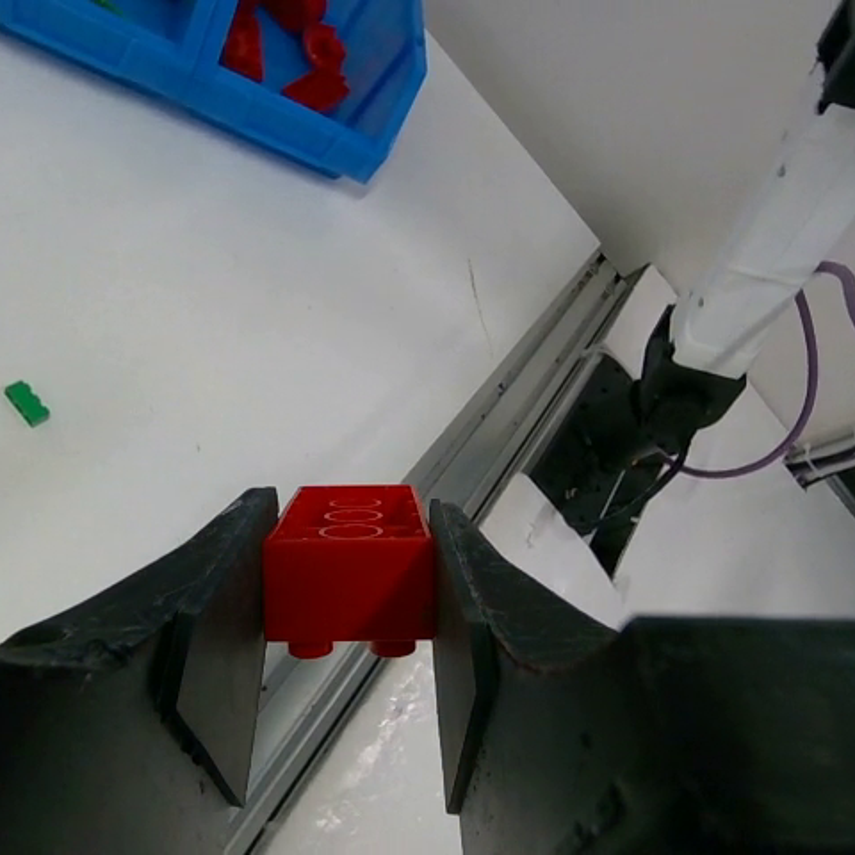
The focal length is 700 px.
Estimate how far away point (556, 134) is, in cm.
78.5
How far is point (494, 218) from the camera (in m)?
0.684
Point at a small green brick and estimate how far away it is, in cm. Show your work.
Pixel: (20, 396)
Endpoints: (12, 384), (42, 422)
Apparent size = √((42 - 12)² + (422 - 384)²) = 48 px
Physical size ≈ 2.5 cm
Distance = focal length · physical size / apparent size = 700 · 2.5 / 48 = 36.5 cm
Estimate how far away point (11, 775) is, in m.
0.050
